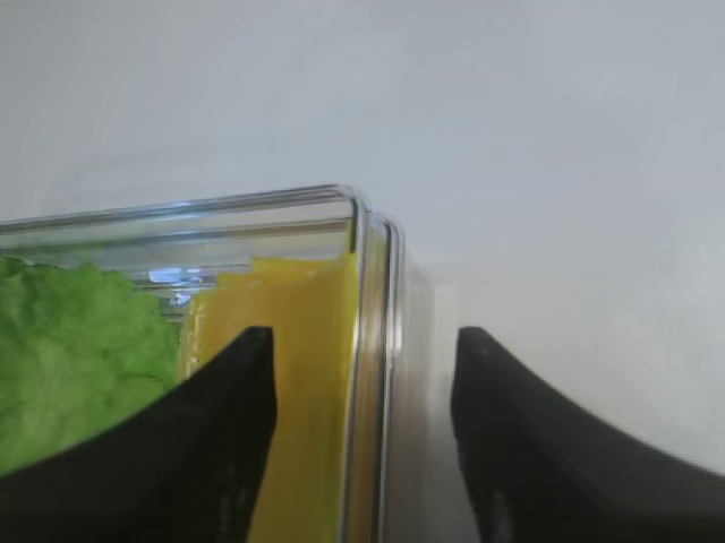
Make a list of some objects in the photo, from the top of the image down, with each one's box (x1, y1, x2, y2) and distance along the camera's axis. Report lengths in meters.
clear plastic container: [0, 186, 429, 543]; 0.204 m
green lettuce: [0, 257, 178, 473]; 0.220 m

